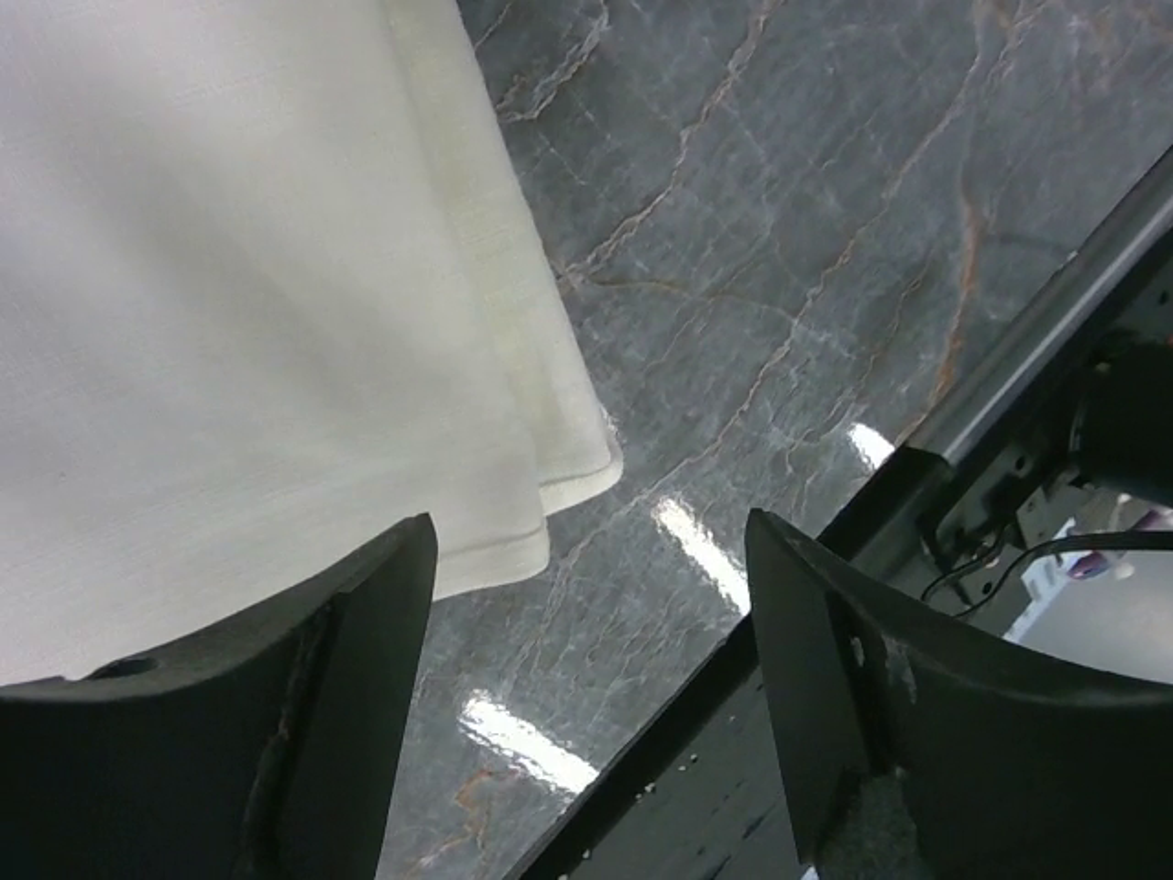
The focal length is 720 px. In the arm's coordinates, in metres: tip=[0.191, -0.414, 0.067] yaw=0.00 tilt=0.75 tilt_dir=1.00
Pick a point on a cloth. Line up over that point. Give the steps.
Cloth: pixel (286, 338)
Spot straight below the gripper: (507, 468)
Error right in the picture: about -0.051 m
Error up in the picture: about 0.037 m
Picture right, in the arm's axes = (cos(yaw), sin(yaw)) = (cos(0.00), sin(0.00)) = (1.000, 0.000)
Picture up, in the arm's axes = (-sin(yaw), cos(yaw)) = (0.000, 1.000)
Move = error right * picture right + error up * picture up = -0.051 * (1.000, 0.000) + 0.037 * (0.000, 1.000) = (-0.051, 0.037) m
Goal = tip + move = (0.191, -0.414) + (-0.051, 0.037) = (0.140, -0.377) m
Distance to move = sqrt((-0.051)^2 + 0.037^2) = 0.063 m
Already lined up (within 0.02 m)? 0.063 >= 0.02, so no
